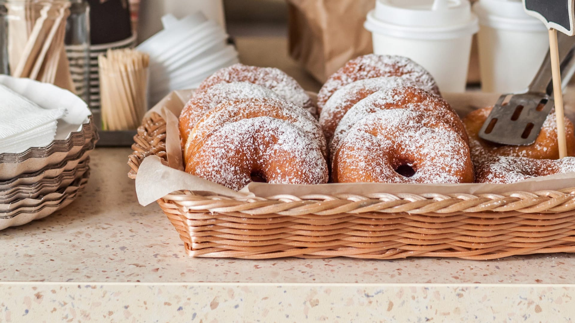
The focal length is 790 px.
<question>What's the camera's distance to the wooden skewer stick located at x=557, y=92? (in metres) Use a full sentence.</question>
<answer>The distance from the camera to the wooden skewer stick located at x=557, y=92 is 0.563 m.</answer>
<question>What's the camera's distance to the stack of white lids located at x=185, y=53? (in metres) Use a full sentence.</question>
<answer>The distance from the camera to the stack of white lids located at x=185, y=53 is 0.742 m.</answer>
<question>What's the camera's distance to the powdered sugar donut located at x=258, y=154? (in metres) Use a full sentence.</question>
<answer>The distance from the camera to the powdered sugar donut located at x=258, y=154 is 0.519 m.</answer>
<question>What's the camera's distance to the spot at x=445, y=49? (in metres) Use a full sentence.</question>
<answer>The distance from the camera to the spot at x=445, y=49 is 0.703 m.</answer>
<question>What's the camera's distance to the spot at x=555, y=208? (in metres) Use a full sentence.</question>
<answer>The distance from the camera to the spot at x=555, y=208 is 0.488 m.</answer>
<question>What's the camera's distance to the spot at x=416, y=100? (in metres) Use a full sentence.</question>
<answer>The distance from the camera to the spot at x=416, y=100 is 0.571 m.</answer>
